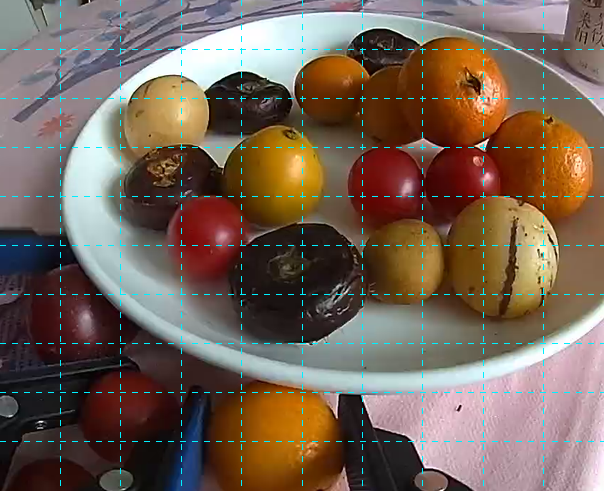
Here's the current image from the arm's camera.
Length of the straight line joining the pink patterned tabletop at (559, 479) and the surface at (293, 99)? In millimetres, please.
Roughly 222 millimetres.
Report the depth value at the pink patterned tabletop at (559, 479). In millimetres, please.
It's 103 millimetres away.
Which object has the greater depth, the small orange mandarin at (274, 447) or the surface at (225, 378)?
I think the surface at (225, 378).
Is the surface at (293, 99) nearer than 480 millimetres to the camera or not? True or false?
true
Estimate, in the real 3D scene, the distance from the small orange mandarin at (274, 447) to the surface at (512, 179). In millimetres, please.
Roughly 128 millimetres.
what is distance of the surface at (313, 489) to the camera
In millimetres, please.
That's 94 millimetres.
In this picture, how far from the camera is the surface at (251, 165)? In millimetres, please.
Roughly 152 millimetres from the viewpoint.
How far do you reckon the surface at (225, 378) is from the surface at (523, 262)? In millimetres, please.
100 millimetres
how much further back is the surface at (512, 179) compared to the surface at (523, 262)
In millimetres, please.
Estimated 35 millimetres.
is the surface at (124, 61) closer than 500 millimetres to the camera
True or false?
true
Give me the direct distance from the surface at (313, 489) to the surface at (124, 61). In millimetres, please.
Looks like 365 millimetres.
